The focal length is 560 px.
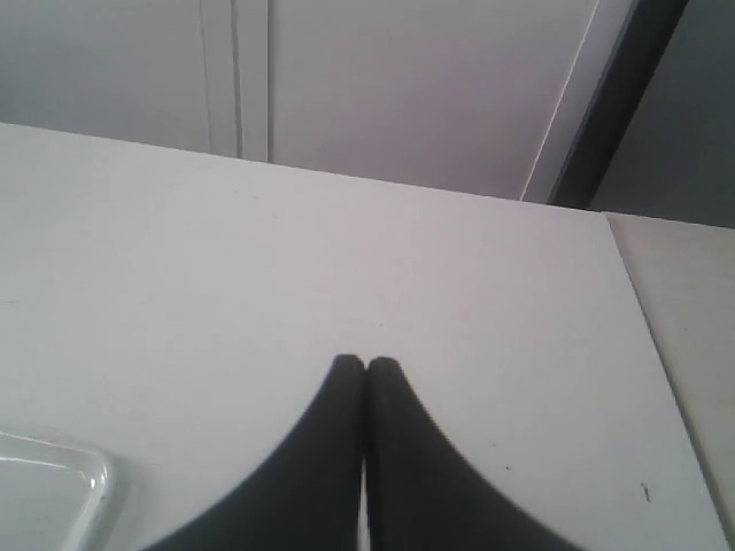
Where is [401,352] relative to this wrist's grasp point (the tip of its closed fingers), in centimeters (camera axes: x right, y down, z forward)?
(3.3, 5.9, 38.9)

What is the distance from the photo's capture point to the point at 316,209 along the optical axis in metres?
0.66

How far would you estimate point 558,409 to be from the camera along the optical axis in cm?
48.3

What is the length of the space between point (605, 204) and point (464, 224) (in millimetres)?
561

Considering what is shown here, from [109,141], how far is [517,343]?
0.55 meters

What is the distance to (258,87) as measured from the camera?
3.444ft

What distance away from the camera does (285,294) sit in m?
0.55

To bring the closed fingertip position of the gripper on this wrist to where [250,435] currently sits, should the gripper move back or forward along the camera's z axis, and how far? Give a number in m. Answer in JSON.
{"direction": "forward", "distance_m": 0.312}

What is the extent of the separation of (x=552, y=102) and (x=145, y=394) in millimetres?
848

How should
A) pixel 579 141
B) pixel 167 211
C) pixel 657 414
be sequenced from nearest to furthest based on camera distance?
pixel 657 414 → pixel 167 211 → pixel 579 141

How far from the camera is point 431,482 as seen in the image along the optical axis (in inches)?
2.87

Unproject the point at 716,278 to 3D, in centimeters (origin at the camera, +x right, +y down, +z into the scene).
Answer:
(39.8, 3.0, 65.0)

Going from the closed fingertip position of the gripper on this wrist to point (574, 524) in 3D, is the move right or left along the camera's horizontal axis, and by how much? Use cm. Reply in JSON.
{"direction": "right", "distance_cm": 15.1}

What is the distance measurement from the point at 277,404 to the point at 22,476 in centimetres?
17.9

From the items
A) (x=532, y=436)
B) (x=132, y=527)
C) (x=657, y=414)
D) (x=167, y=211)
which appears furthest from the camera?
(x=167, y=211)

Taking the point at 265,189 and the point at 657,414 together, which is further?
the point at 265,189

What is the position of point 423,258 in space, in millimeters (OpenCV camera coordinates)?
(62, 7, 610)

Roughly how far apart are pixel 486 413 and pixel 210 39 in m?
0.82

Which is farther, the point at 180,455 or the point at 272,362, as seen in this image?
the point at 272,362

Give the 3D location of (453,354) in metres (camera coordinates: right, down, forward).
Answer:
(0.079, 0.093, 0.514)

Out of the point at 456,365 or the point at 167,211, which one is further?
the point at 167,211

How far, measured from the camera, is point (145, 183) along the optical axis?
0.66m

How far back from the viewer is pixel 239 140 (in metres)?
1.12

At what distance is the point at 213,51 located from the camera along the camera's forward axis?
101.1cm

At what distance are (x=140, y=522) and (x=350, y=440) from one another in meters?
0.36

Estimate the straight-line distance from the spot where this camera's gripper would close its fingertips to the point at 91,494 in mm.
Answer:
348

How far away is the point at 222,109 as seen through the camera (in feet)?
3.56
